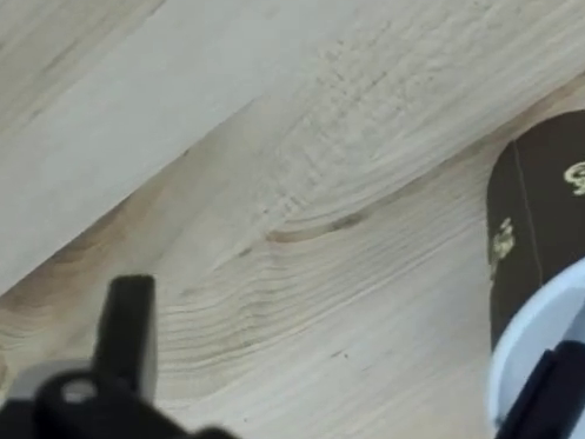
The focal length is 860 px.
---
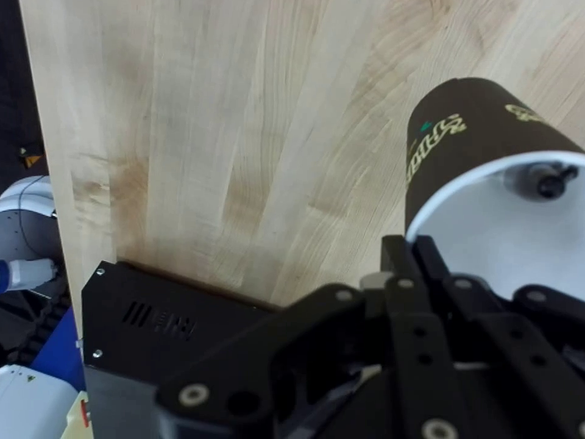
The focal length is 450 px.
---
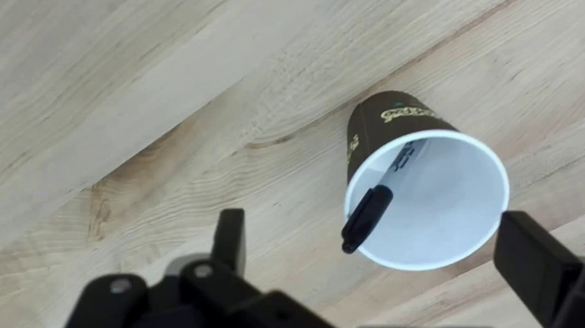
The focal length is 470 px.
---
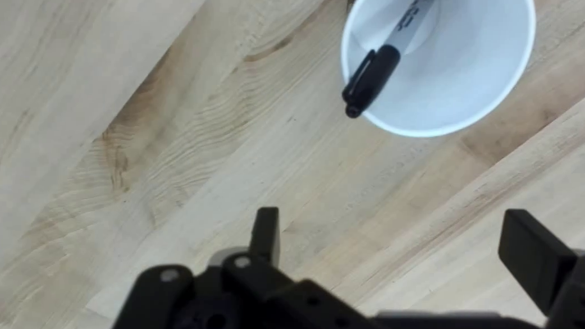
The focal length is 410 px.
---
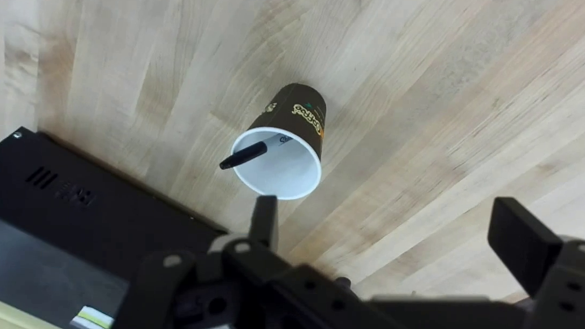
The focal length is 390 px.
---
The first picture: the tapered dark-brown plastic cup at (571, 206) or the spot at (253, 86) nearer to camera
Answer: the tapered dark-brown plastic cup at (571, 206)
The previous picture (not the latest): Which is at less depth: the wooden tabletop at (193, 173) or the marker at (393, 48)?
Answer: the marker
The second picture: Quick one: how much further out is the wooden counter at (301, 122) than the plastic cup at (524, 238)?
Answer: 20.9 centimetres
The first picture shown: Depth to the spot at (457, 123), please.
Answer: 28.7 centimetres
